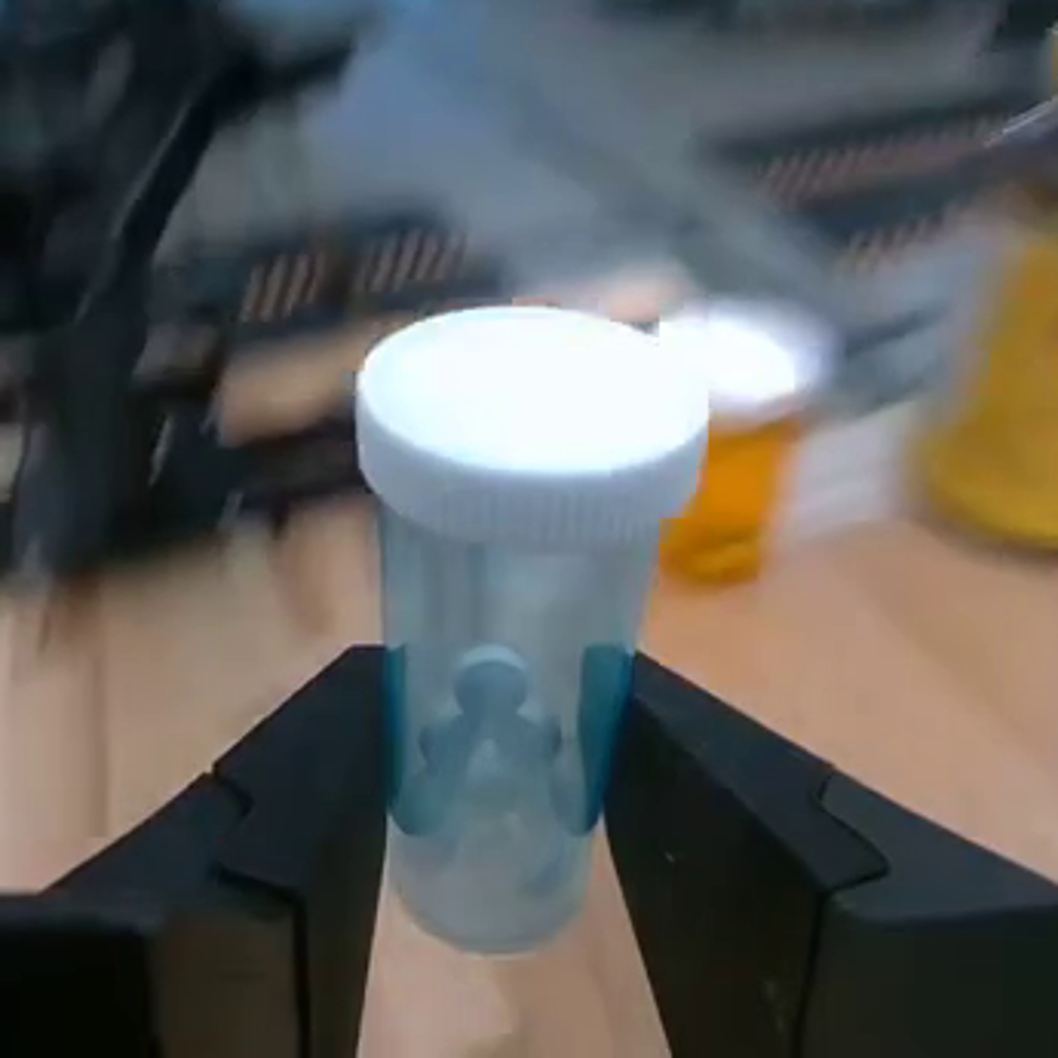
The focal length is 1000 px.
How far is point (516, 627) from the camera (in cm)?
8.3
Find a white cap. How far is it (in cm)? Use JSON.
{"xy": [532, 415], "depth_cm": 7.9}
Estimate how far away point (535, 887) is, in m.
0.10
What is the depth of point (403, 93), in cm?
401.2
